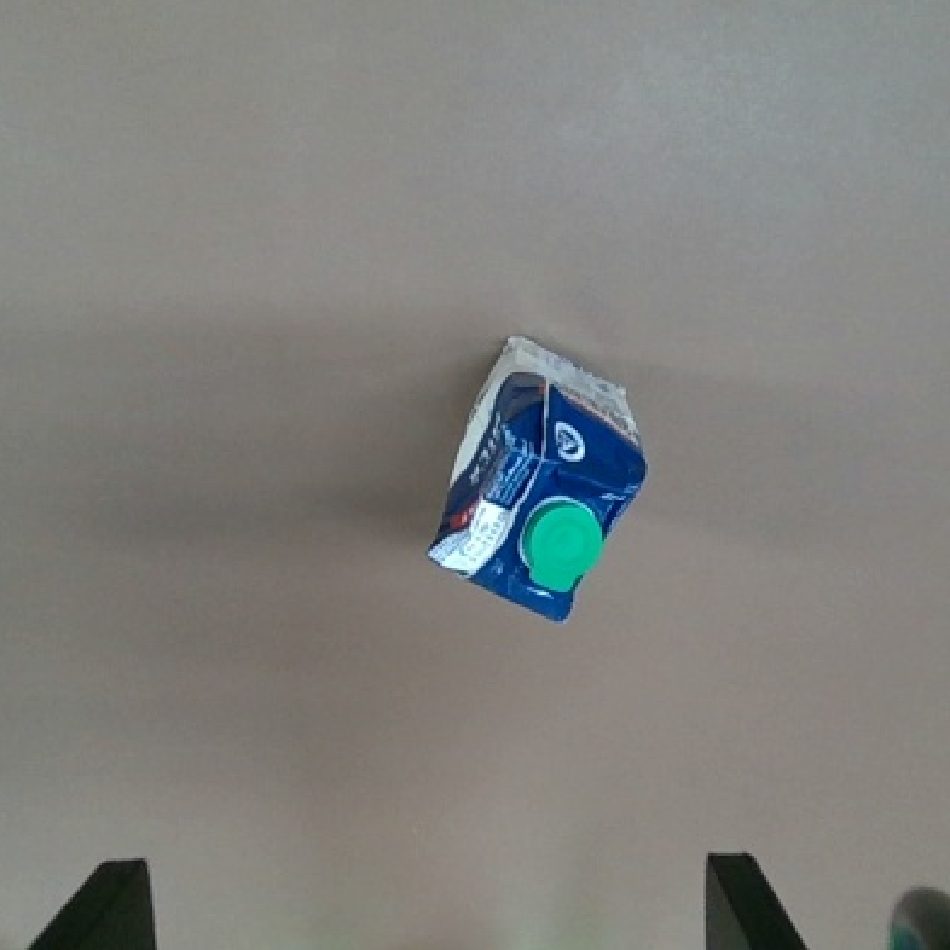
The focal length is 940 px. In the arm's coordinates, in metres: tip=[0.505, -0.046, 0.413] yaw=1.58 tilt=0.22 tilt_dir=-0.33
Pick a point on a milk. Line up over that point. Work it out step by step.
Milk: at (540, 477)
Going straight down, the gripper lands at: (497, 510)
Gap right in the image: about 0.016 m
Gap up in the image: about 0.012 m
Image right, in the arm's axes = (cos(yaw), sin(yaw)) = (cos(1.58), sin(1.58)) = (-0.009, 1.000)
Image up, in the arm's axes = (-sin(yaw), cos(yaw)) = (-1.000, -0.009)
Move = gap right * image right + gap up * image up = 0.016 * (-0.009, 1.000) + 0.012 * (-1.000, -0.009) = (-0.012, 0.016) m
New position = tip + move = (0.505, -0.046) + (-0.012, 0.016) = (0.493, -0.030) m
Distance to move = sqrt((-0.012)^2 + 0.016^2) = 0.02000 m
Lined up before the move (within 0.02 m)? 0.02000 >= 0.02, so no
